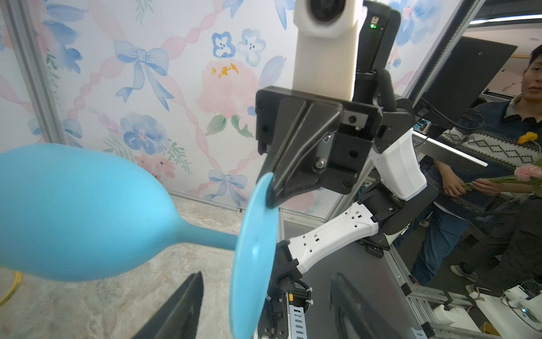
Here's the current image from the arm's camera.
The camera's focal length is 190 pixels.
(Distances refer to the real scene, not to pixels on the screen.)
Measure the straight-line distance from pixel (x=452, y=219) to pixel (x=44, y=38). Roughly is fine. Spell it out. One thousand nine hundred ninety-eight millimetres.
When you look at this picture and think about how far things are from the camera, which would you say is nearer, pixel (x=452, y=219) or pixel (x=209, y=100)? Pixel (x=209, y=100).
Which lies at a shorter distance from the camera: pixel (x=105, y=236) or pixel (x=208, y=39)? Pixel (x=105, y=236).
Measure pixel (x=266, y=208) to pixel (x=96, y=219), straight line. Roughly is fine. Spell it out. Ninety-two millimetres.
